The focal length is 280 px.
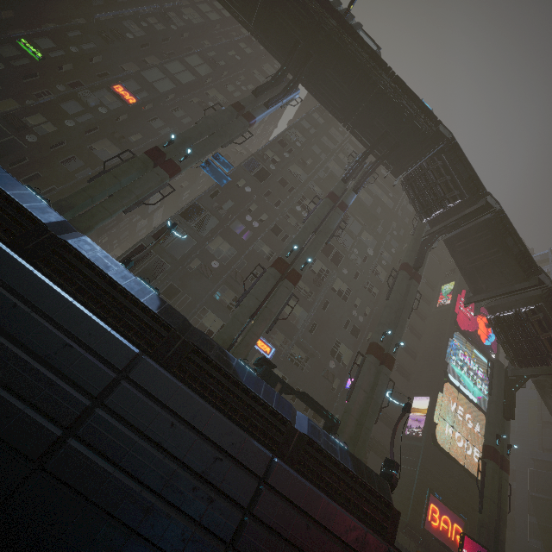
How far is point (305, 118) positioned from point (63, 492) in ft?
129

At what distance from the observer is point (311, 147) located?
3619 cm

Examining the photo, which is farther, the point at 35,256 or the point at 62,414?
the point at 35,256

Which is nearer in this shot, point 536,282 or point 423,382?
point 536,282

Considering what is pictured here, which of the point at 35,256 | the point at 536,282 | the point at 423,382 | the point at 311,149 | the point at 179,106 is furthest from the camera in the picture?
the point at 311,149

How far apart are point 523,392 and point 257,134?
69.3 meters

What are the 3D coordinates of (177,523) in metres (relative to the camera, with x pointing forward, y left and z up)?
(8.15, 2.92, -7.30)

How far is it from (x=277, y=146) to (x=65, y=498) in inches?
1249

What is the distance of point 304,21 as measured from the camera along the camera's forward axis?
22.5m

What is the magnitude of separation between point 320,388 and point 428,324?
69.0 ft

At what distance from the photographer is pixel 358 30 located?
2448 centimetres

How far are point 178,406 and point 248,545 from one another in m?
4.80

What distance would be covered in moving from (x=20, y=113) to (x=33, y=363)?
21.9m

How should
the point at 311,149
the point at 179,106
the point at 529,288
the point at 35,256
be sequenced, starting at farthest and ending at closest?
the point at 311,149, the point at 179,106, the point at 529,288, the point at 35,256

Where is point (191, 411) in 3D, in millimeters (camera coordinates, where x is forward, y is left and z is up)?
(9344, 2847, -4599)

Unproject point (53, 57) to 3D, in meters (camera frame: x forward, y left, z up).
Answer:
(22.81, 18.36, 18.07)

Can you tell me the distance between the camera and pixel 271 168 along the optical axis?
1150 inches

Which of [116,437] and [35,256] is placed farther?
[35,256]

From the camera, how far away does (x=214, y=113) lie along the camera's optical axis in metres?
21.3

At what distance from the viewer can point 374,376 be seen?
18.7m

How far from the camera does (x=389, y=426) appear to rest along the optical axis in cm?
2908

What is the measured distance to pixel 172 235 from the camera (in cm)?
2181

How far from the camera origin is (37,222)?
982 centimetres
